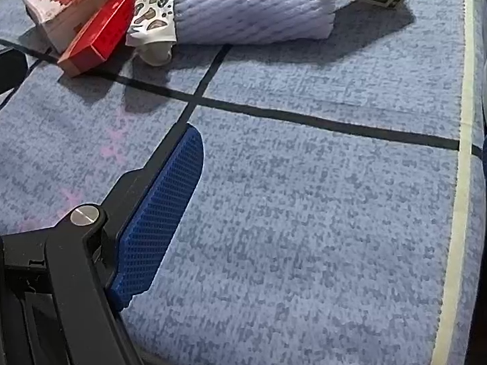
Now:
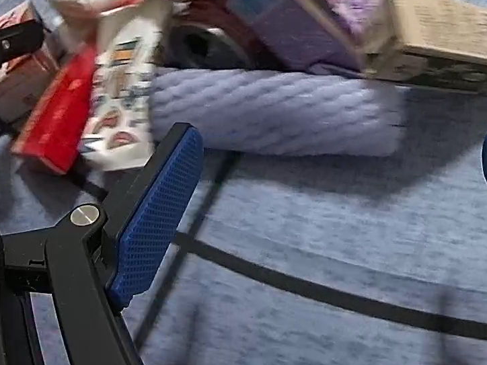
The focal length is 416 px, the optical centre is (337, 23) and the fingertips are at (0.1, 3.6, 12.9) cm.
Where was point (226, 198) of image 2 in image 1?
[222, 72]
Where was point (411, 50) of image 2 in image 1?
out of view
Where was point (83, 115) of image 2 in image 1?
[127, 17]
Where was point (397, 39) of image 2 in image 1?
out of view
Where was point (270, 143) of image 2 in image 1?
[250, 33]
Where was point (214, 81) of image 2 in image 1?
out of view
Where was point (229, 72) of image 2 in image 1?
out of view
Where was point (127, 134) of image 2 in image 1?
[160, 21]
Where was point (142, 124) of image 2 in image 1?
[170, 15]
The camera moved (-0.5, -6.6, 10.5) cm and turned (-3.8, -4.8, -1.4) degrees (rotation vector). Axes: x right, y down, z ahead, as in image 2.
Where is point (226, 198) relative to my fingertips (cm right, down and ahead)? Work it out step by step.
Same point in image 1: (222, 72)
Lens distortion: too large to triangulate
Estimated depth ≈ 16.8 cm
Right of the camera ≈ -4.9 cm
Down from the camera ≈ 7.8 cm
Offset = (right, down, depth) - fingertips = (-4.9, 7.8, 16.8) - (0.1, 3.6, 12.9) = (-5.0, 4.2, 3.9) cm
Is that point where the fingertips would close? no
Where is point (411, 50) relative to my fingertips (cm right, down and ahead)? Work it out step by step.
Same point in image 1: out of view, so can't triangulate
Estimated depth ≈ 15.7 cm
Right of the camera = (x - centre x) · depth / focal length = (411 - 337) · 15.7 / 416 = 2.8 cm
Down from the camera = (y - centre y) · depth / focal length = (50 - 23) · 15.7 / 416 = 1.0 cm
Offset = (right, down, depth) - fingertips = (2.8, 1.0, 15.7) - (0.1, 3.6, 12.9) = (2.7, -2.6, 2.8) cm
Is that point where the fingertips would close? no
